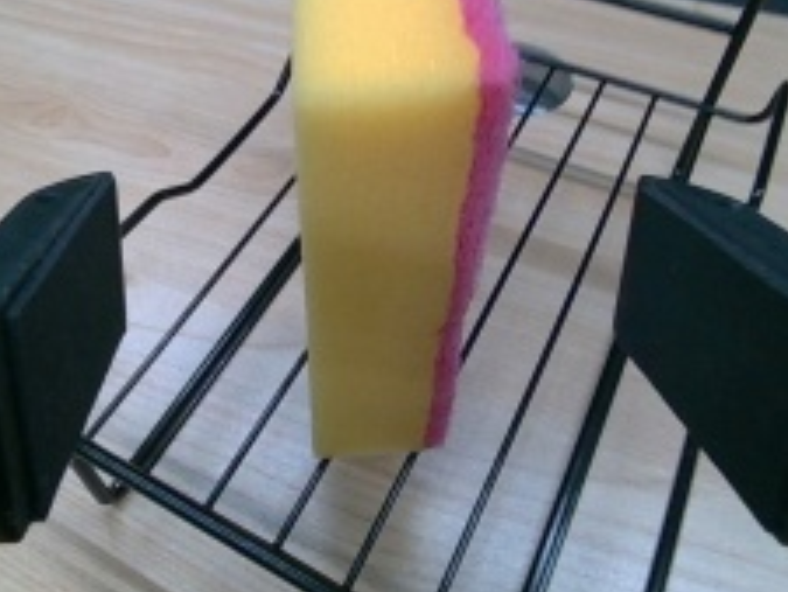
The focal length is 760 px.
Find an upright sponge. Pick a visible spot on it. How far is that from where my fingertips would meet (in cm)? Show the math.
Where the fingertips would meet: pixel (370, 243), depth ≈ 11.2 cm
Upright sponge: pixel (394, 148), depth ≈ 10.5 cm
Forward = object depth - fingertip depth = 10.5 - 11.2 = -0.7 cm
Right of the fingertips ≈ 0.3 cm
Down from the fingertips ≈ -1.3 cm
Straight-line distance = sqrt(forward^2 + right^2 + down^2) = sqrt((-0.7)^2 + 0.3^2 + (-1.3)^2) = 1.5 cm
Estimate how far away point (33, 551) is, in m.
0.20
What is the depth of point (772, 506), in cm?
7.5
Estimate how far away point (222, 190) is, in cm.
28.5
